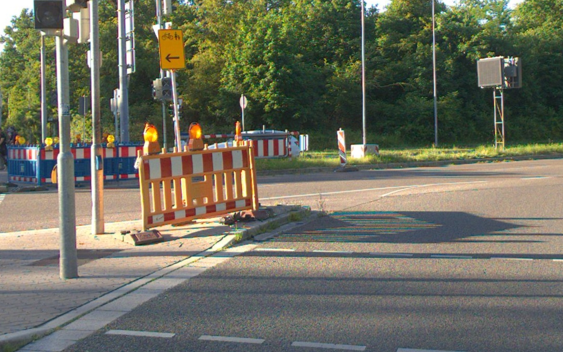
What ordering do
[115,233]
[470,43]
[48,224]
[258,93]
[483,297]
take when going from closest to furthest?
[483,297], [115,233], [48,224], [258,93], [470,43]

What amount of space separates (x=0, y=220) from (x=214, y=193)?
5.85 metres

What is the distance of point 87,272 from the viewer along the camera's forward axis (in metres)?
8.67

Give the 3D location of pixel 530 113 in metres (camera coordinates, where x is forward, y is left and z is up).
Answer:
(67.53, -20.36, 4.85)

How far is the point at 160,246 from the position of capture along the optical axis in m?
10.4

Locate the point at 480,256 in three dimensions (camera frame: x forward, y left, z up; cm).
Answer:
(972, -232, -89)

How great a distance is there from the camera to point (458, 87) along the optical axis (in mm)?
63966

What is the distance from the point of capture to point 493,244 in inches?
412

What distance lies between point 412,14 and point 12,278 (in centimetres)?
6162

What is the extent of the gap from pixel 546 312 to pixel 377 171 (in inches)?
777

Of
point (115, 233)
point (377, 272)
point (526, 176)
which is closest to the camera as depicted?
point (377, 272)

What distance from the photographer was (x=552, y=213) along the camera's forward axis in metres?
13.9

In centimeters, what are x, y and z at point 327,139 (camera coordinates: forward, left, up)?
(5690, -315, 237)

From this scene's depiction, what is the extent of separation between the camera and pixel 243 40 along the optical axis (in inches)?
2233

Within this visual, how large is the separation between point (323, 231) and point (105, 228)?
3017mm

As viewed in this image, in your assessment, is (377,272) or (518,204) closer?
(377,272)

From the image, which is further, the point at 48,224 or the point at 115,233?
the point at 48,224

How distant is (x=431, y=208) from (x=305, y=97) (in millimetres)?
42430

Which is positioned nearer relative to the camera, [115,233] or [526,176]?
[115,233]

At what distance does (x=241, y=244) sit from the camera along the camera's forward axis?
417 inches

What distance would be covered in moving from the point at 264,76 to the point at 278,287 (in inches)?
1923

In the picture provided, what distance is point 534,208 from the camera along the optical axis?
1468 cm

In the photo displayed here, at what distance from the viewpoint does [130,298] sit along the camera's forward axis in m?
7.43
